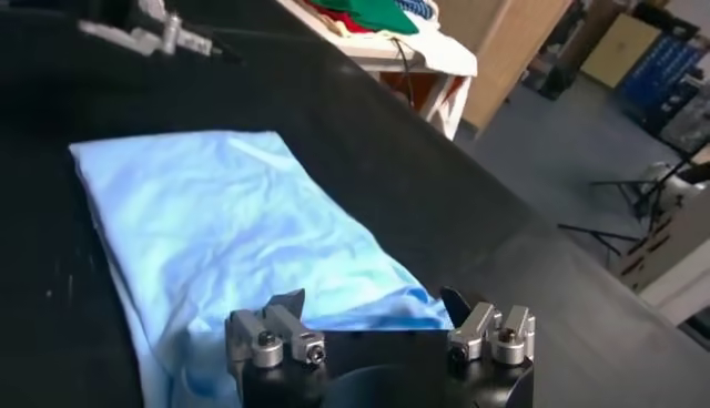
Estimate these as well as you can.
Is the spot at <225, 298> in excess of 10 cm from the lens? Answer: yes
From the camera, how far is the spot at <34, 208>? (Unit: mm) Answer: 266 mm
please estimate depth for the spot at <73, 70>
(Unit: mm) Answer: 401 mm
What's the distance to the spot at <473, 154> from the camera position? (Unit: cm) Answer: 250 cm
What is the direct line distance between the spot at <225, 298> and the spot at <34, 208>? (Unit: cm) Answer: 17 cm
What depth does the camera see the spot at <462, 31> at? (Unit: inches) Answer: 81 in
